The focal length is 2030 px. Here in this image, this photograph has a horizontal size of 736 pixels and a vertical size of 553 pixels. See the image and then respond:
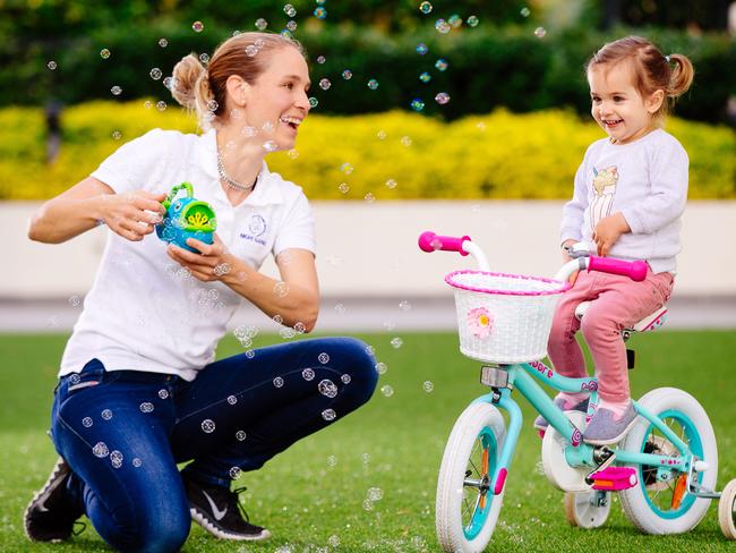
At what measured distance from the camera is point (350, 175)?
1985 cm

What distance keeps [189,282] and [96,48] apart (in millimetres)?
16684

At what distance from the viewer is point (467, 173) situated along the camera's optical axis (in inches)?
784

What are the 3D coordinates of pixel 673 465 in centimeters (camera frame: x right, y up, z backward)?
(97, -60, -647)

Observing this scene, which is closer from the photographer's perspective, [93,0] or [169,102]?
[169,102]

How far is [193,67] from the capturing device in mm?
6346

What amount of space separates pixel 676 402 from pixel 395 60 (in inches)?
621

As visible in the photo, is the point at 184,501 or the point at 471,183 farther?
the point at 471,183

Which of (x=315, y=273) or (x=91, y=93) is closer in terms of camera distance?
(x=315, y=273)

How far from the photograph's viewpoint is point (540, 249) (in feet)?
64.1

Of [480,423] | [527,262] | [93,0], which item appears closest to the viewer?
[480,423]

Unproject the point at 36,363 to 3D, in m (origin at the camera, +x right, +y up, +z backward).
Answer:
(-2.28, -0.60, -14.00)

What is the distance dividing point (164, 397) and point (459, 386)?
640 centimetres

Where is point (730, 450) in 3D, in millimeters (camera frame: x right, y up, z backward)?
(1530, -733, -8562)

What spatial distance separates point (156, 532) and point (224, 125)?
139cm

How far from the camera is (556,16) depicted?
144 ft

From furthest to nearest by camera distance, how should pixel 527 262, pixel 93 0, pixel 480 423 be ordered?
pixel 93 0, pixel 527 262, pixel 480 423

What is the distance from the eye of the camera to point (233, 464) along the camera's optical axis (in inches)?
251

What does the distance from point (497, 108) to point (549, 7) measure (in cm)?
1777

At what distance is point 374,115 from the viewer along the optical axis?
2225 cm

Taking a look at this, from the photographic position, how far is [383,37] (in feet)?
73.2

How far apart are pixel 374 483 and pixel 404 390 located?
4.39 meters

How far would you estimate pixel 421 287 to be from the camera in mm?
19683
